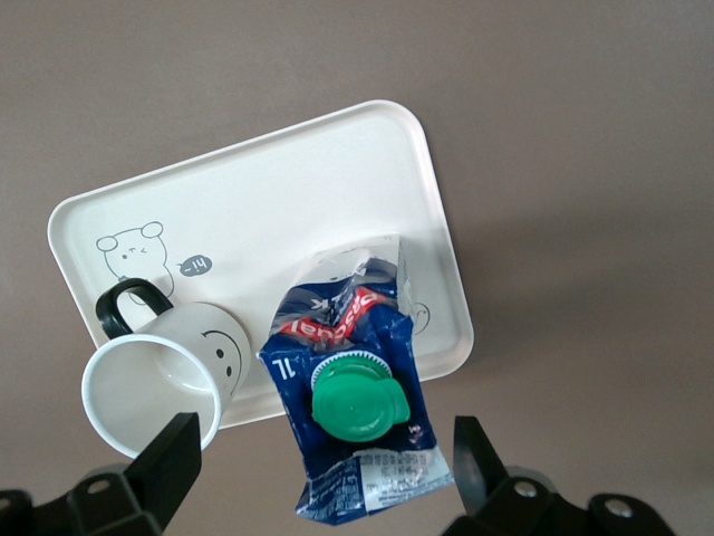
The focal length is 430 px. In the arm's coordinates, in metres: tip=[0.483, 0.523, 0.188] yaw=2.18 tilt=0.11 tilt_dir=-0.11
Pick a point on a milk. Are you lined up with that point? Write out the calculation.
Milk: pixel (355, 396)
Where the gripper would land: (331, 427)
Error right in the picture ≈ 0.010 m
Error up in the picture ≈ 0.018 m
Picture right, in the arm's axes = (cos(yaw), sin(yaw)) = (cos(2.18), sin(2.18)) = (-0.572, 0.820)
Picture up, in the arm's axes = (-sin(yaw), cos(yaw)) = (-0.820, -0.572)
Move = error right × picture right + error up × picture up = 0.010 × (-0.572, 0.820) + 0.018 × (-0.820, -0.572) = (-0.020, -0.002) m
New position = tip + move = (0.483, 0.523) + (-0.020, -0.002) = (0.463, 0.521) m
Distance to move = √((-0.020)² + (-0.002)²) = 0.02010 m
Lined up (within 0.02 m)? 0.02010 ≥ 0.02, so no
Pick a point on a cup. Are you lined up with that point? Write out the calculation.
Cup: pixel (156, 374)
Where the gripper would land: (331, 427)
Error right in the picture ≈ -0.171 m
Error up in the picture ≈ -0.066 m, ignoring height (the point only appears above the landing spot because of the viewpoint)
Picture right, in the arm's axes = (cos(yaw), sin(yaw)) = (cos(2.18), sin(2.18)) = (-0.572, 0.820)
Picture up, in the arm's axes = (-sin(yaw), cos(yaw)) = (-0.820, -0.572)
Move = error right × picture right + error up × picture up = -0.171 × (-0.572, 0.820) + (-0.066) × (-0.820, -0.572) = (0.152, -0.102) m
New position = tip + move = (0.483, 0.523) + (0.152, -0.102) = (0.635, 0.421) m
Distance to move = √(0.152² + (-0.102)²) = 0.183 m
Lined up (within 0.02 m)? 0.183 ≥ 0.02, so no
